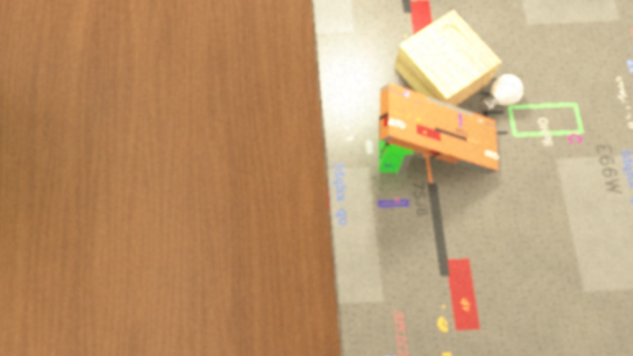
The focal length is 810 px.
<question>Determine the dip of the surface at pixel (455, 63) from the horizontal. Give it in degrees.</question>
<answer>About 0°.</answer>
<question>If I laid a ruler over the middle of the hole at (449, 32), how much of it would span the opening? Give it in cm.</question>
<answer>About 2.4 cm.</answer>
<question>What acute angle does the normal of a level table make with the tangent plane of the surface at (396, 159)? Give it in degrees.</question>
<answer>About 2°.</answer>
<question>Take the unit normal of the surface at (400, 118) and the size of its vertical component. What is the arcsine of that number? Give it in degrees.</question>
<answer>About 59°.</answer>
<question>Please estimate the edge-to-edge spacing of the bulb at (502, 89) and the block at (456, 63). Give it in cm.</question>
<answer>About 0.7 cm.</answer>
